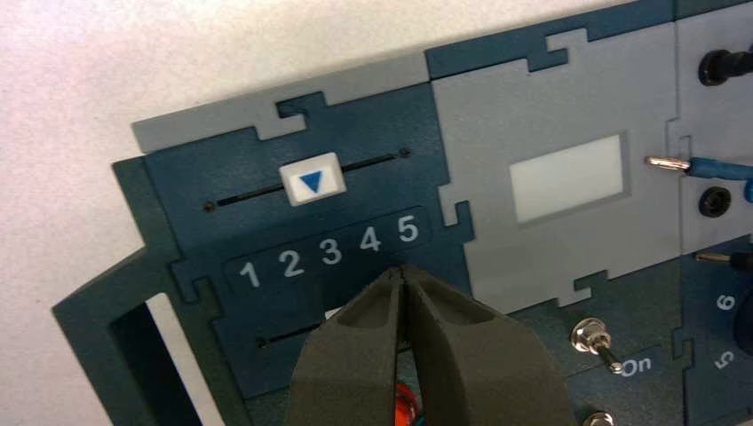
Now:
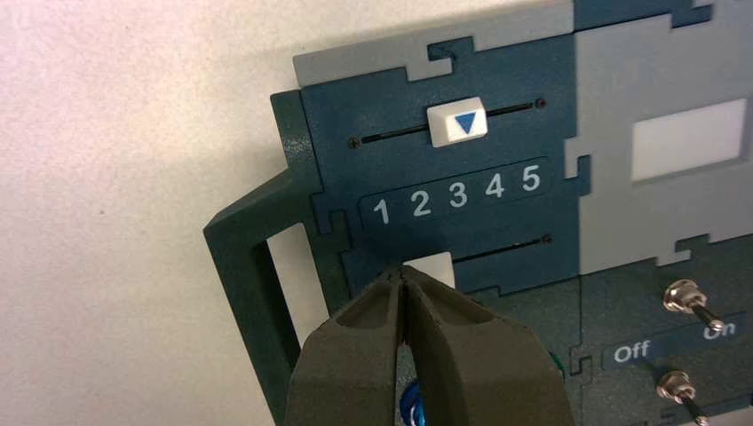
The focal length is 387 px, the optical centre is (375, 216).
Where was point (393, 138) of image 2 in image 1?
[252, 199]
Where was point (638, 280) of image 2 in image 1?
[542, 323]
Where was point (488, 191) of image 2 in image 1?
[363, 245]
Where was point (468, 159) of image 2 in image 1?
[335, 214]
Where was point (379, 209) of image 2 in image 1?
[246, 273]
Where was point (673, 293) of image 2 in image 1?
[579, 333]
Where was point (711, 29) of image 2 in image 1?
[571, 71]
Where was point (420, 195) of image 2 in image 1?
[289, 255]
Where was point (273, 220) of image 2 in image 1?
[132, 292]
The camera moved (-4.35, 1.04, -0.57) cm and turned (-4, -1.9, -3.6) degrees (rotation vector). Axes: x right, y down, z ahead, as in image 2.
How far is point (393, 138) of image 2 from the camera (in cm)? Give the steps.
Match in image 1: (252, 199)
Lens distortion: small
With the camera's turn undone = (252, 199) rotated by (4, 1.9, 3.6) degrees = (267, 165)
Disparity in x = 267 - 393 = -126 px
Pixels from centre = 267 - 375 = -108 px
Depth = (focal length × move right - pixels from centre × move ahead) / disparity = (387 × (-4.35) - (-108) × (-0.57)) / (-126) = (-1683.45 - 61.56) / (-126) = -1745.01 / (-126) = 13.8 cm
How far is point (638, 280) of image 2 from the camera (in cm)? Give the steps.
Match in image 1: (542, 323)
Lens distortion: small
With the camera's turn undone = (542, 323) rotated by (4, 1.9, 3.6) degrees = (548, 306)
Disparity in x = 548 - 638 = -90 px
Pixels from centre = 548 - 375 = 173 px
Depth = (focal length × move right - pixels from centre × move ahead) / disparity = (387 × (-4.35) - 173 × (-0.57)) / (-90) = (-1683.45 - (-98.61)) / (-90) = -1584.84 / (-90) = 17.6 cm
